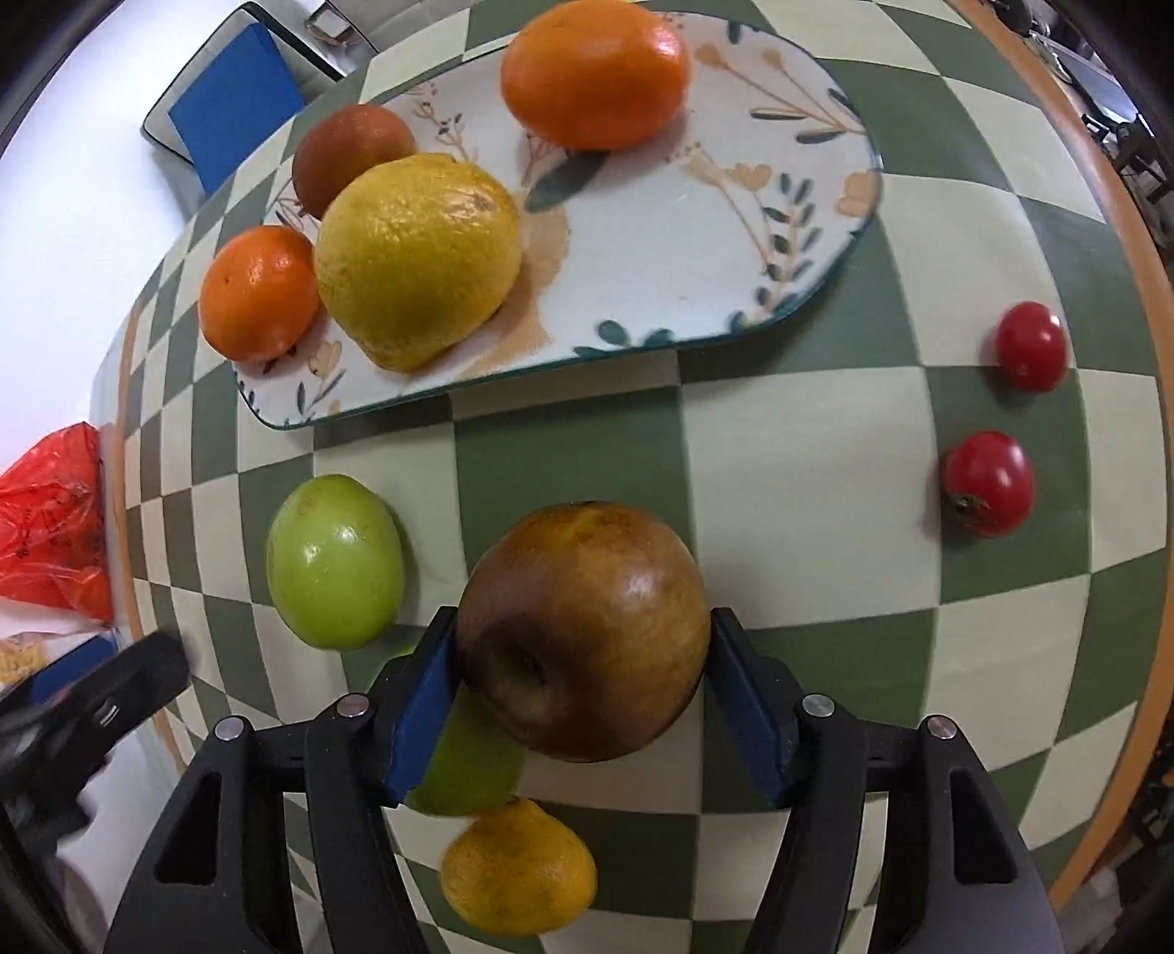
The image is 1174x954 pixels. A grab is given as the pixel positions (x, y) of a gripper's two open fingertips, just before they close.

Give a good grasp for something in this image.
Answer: [[341, 451], [370, 663]]

